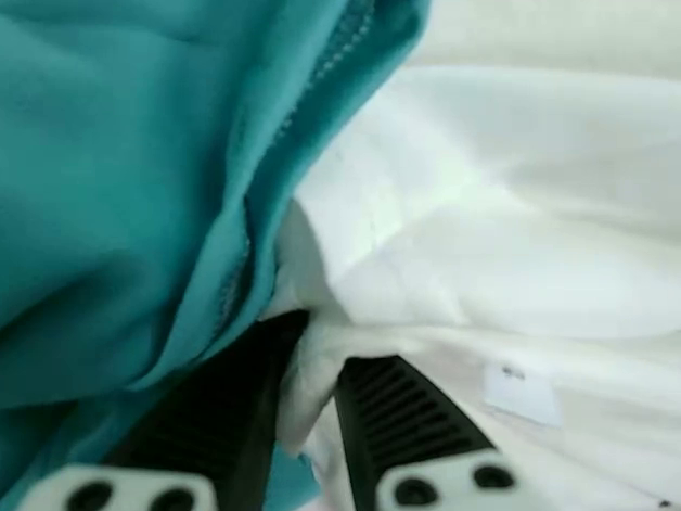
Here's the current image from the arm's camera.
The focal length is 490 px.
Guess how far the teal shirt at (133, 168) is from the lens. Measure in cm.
8.1
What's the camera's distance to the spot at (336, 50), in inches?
3.3
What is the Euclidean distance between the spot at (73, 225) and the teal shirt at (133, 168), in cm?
1.4
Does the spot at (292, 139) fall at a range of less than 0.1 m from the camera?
Yes
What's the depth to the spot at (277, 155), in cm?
8.5
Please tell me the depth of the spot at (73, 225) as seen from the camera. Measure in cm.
7.4
